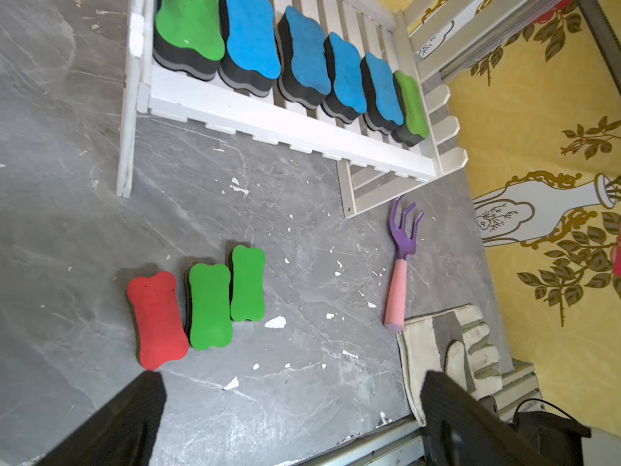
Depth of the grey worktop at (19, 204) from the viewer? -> Around 0.198m.
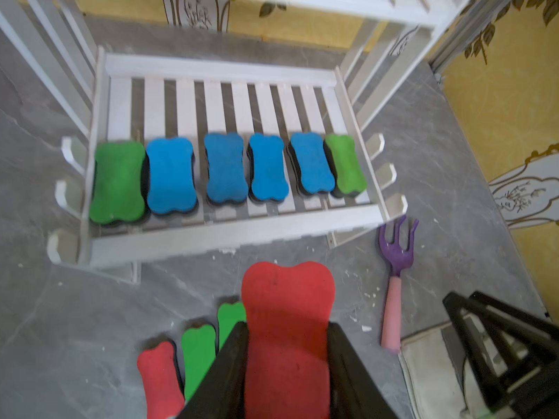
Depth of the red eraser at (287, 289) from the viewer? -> Around 0.094m.
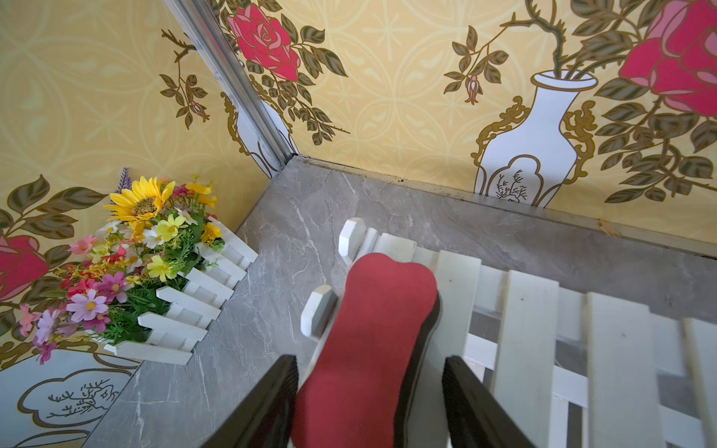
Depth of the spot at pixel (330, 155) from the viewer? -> Around 0.578m.
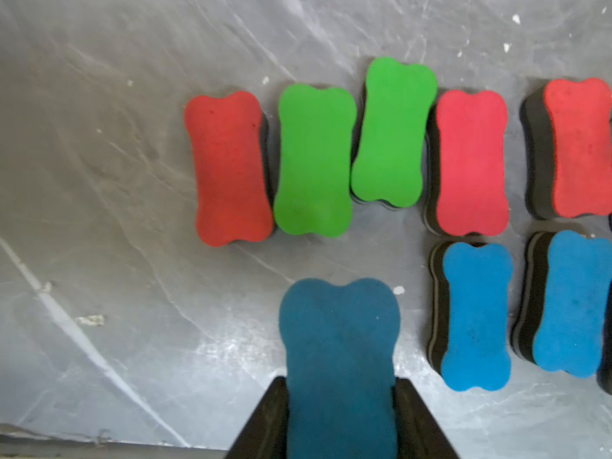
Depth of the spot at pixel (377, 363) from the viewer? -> Around 0.087m.
